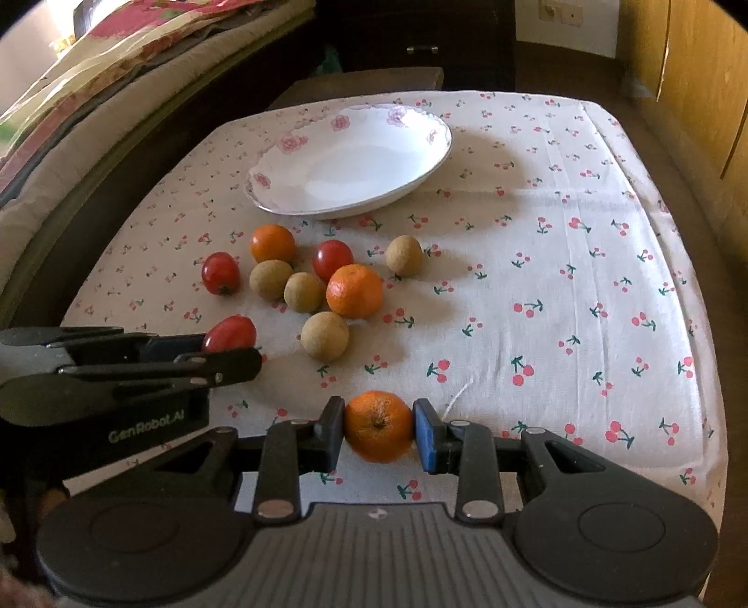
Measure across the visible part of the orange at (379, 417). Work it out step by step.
Actual span ~ 2.9 cm
Edge pixels: (379, 390), (379, 462)
Span in pixels = 462 - 390 = 72 px
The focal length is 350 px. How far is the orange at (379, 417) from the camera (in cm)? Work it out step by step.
Distance = focal length * actual span / span in pixels = 350 * 2.9 / 72 = 14.1 cm
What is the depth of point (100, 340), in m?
0.14
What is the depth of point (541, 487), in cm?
6.4
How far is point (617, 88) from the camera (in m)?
0.88
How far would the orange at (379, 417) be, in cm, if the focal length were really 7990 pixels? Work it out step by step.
Distance = focal length * actual span / span in pixels = 7990 * 2.9 / 72 = 321.8 cm
